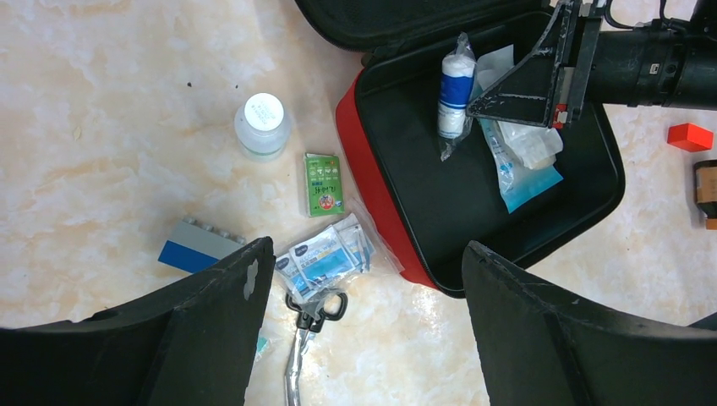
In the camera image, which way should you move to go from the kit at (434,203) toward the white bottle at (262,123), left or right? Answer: left
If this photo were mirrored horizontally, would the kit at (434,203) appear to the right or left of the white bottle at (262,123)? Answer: left
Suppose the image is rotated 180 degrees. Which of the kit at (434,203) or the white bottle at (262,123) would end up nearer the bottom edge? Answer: the white bottle
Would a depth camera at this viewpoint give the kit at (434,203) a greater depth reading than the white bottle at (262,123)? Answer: yes
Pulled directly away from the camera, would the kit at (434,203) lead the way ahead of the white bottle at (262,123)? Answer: yes
